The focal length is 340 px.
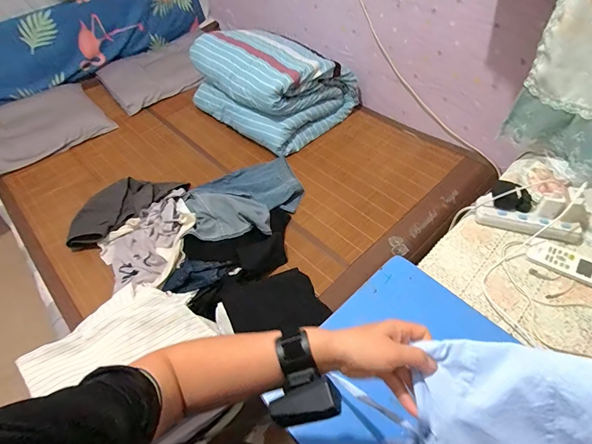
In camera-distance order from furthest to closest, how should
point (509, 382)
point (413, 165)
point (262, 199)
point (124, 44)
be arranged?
point (124, 44) > point (413, 165) > point (262, 199) > point (509, 382)

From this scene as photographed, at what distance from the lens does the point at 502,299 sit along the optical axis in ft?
2.27

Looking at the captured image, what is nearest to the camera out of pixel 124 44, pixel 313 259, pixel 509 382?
pixel 509 382

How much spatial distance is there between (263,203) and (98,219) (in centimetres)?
60.2

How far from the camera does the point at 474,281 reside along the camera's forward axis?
72.0 cm

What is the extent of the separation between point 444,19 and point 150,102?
58.71 inches

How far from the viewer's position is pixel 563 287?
705mm

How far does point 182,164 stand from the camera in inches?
65.01

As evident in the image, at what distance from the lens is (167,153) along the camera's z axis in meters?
1.70

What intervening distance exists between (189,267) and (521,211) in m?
0.90

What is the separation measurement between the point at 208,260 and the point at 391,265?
598 millimetres

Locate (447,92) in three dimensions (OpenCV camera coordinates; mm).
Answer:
(626, -536, 1408)

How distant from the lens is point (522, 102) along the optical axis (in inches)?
33.99

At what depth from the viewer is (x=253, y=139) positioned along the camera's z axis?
1526 mm

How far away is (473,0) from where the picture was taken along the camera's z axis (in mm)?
1150

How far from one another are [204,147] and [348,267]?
96.5cm

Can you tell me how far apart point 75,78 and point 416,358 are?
2.28 meters

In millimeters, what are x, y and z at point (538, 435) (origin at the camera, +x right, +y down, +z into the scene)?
(232, 205, 327)

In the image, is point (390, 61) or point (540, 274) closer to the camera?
point (540, 274)

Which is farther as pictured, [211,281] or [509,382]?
[211,281]

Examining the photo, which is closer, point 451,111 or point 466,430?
point 466,430

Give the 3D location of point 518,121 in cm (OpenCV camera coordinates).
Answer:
(57.7, -26.1, 88.7)

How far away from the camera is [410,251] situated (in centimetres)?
116.1
